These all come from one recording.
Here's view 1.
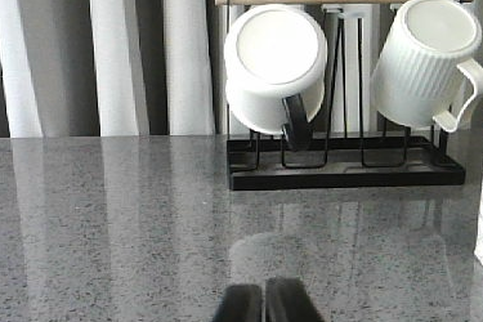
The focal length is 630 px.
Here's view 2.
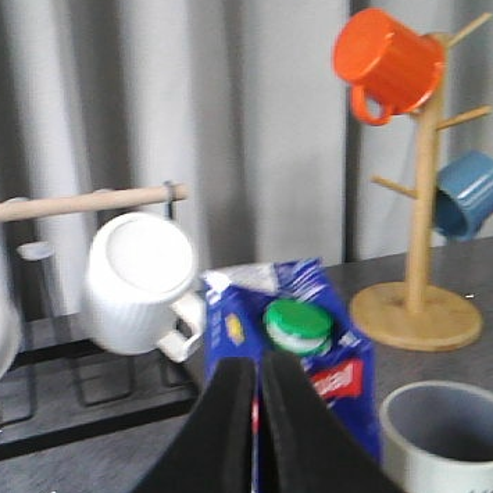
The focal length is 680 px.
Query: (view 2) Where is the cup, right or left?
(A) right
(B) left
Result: (B) left
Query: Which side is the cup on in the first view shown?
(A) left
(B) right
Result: (B) right
